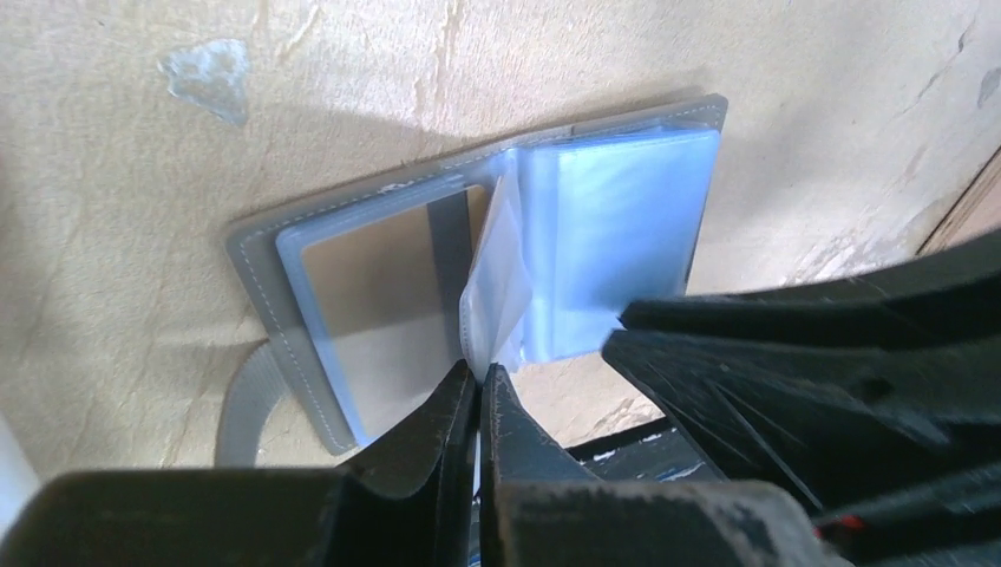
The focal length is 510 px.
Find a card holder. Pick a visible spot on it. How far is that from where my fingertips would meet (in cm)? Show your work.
Where the fingertips would meet: pixel (481, 371), depth ≈ 14.8 cm
Card holder: pixel (540, 248), depth ≈ 16.8 cm
Forward = object depth - fingertip depth = 16.8 - 14.8 = 2.0 cm
Right of the fingertips ≈ 1.8 cm
Down from the fingertips ≈ -3.7 cm
Total distance = √(forward² + right² + down²) = √(2.0² + 1.8² + (-3.7)²) = 4.6 cm
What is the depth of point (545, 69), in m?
0.144
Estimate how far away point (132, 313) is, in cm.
12.4
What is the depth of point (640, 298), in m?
0.191
